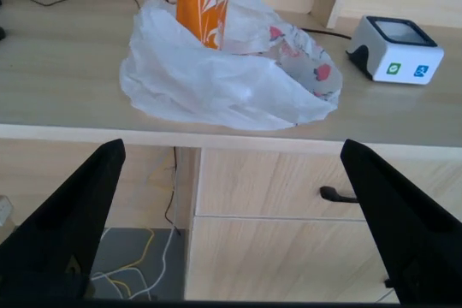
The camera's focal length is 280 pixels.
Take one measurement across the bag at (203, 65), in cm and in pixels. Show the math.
True span ≈ 28.4 cm
Edges: (121, 65), (334, 65)
Span in pixels = 334 - 121 = 213 px
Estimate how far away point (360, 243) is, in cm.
47.6
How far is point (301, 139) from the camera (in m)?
0.31
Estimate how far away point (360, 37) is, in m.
0.47
